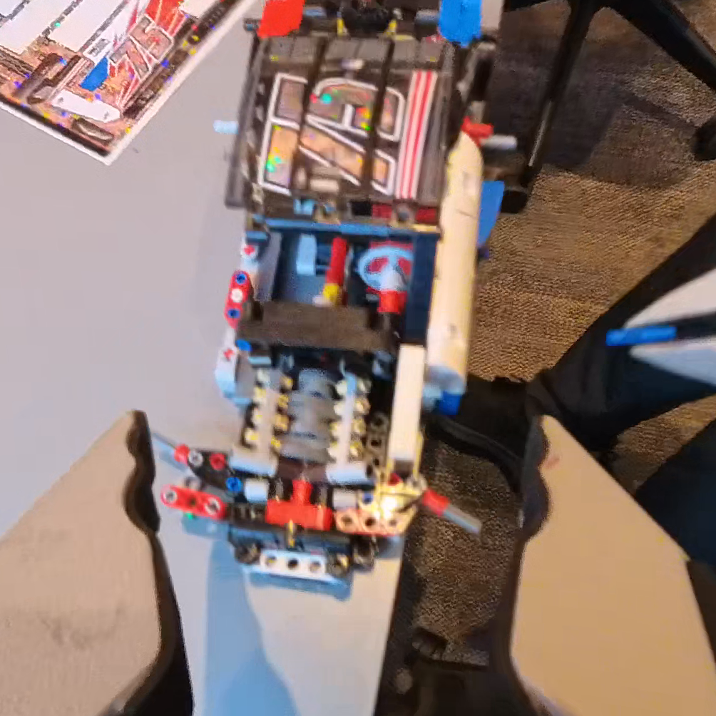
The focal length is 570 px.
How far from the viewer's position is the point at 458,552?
85.5cm

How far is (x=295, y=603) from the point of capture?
0.674 feet

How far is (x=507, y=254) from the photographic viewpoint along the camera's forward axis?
3.564ft

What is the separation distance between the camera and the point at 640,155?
3.830 feet

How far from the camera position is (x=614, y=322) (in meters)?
0.68

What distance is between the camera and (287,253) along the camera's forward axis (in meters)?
0.27

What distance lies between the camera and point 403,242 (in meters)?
0.20

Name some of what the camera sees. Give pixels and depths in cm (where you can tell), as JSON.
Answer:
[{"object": "partly built lego car", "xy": [345, 262]}, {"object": "sticker sheet", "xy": [71, 3], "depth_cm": 35.0}, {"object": "small blue pin", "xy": [642, 334], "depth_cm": 23.0}]

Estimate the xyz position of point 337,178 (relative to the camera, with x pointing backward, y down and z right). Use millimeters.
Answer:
(-202, -55, -7)

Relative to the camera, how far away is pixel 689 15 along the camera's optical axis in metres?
1.32
